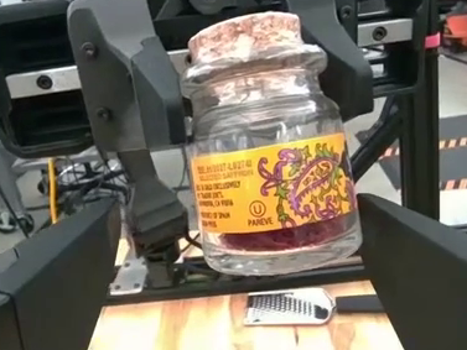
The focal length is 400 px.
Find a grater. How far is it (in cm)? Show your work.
Pixel: (289, 309)
Edges: (245, 307), (336, 307)
Size in pixels = 336 - 245 = 91 px
Real size ≈ 11.8 cm
Depth = focal length * real size / size in pixels = 400 * 11.8 / 91 = 51.9 cm
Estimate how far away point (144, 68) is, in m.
0.115
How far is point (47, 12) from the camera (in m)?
0.150
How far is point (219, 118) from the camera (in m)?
0.094
